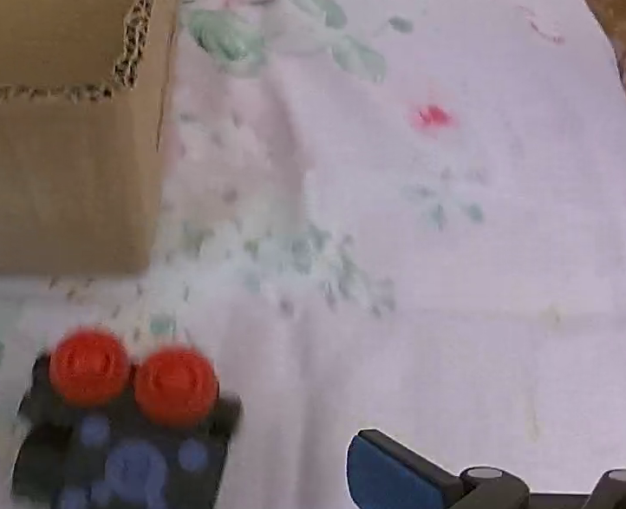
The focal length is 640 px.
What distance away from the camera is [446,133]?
23.7cm

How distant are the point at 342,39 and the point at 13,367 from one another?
178 mm

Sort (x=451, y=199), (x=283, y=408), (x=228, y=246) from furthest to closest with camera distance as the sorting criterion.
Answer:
(x=451, y=199) → (x=228, y=246) → (x=283, y=408)

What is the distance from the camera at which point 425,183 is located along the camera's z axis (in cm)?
22.2

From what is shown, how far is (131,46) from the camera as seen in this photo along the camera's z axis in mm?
129

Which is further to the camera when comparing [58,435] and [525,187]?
[525,187]

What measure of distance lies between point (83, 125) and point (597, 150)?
21.0cm

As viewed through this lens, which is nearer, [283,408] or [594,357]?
[283,408]

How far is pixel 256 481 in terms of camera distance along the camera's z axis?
6.36 inches

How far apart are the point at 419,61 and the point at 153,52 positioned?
0.457ft

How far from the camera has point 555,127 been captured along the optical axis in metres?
0.252

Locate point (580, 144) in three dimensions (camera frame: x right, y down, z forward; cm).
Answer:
(11.3, -4.5, 24.9)

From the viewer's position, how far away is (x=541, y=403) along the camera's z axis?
0.615 feet

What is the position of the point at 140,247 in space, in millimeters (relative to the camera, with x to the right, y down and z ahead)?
(-45, -2, 166)

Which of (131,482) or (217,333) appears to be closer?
(131,482)

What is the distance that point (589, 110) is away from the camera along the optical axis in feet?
0.859

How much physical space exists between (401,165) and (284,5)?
9.2 cm

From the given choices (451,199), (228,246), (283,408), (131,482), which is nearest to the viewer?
(131,482)

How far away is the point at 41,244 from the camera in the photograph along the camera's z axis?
0.158 meters

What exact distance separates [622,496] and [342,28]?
219 mm

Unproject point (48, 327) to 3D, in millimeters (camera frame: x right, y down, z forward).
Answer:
(-75, 21, 172)

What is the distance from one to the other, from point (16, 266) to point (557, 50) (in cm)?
25.1

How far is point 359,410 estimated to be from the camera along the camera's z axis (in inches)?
6.95
